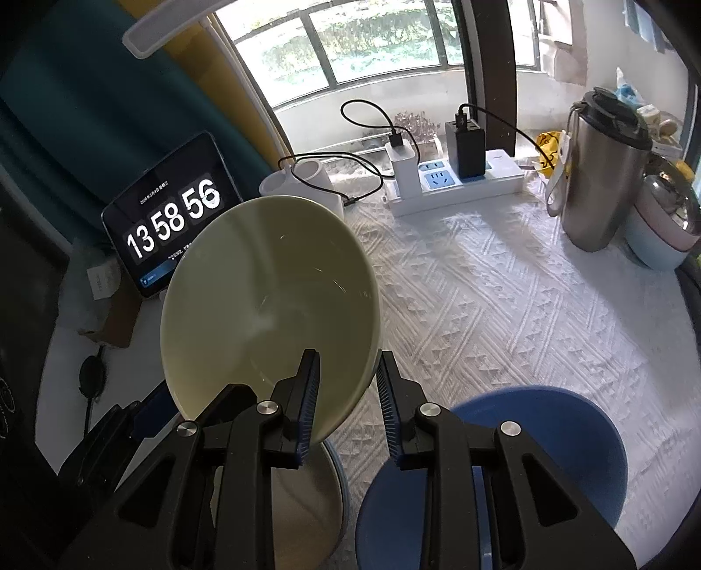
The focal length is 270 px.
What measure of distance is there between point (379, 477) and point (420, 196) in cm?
28.8

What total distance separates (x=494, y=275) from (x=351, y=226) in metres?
0.19

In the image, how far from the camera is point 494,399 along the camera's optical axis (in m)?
0.12

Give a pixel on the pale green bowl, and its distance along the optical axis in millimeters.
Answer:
(267,303), 167 millimeters

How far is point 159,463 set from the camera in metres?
0.05

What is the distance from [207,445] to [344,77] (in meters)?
1.95

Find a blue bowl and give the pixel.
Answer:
[570, 439]

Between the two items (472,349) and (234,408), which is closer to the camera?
(234,408)

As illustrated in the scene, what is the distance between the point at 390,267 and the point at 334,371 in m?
0.17

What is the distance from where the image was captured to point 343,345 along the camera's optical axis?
5.72 inches

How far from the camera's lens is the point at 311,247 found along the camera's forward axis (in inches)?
5.62

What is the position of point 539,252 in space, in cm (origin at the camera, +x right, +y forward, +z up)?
(21.0, 23.8, 3.6)

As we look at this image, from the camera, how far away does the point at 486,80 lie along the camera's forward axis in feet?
0.94

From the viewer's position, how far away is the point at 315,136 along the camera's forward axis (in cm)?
161.2

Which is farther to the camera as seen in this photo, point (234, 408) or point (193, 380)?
point (193, 380)

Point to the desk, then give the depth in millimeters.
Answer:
(504,307), 225 millimeters

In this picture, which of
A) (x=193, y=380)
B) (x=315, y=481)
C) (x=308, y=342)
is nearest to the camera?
(x=193, y=380)

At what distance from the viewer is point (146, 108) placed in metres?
0.23

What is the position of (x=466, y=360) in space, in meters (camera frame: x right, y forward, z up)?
(0.104, 0.213, -0.065)

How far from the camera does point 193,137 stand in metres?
0.29
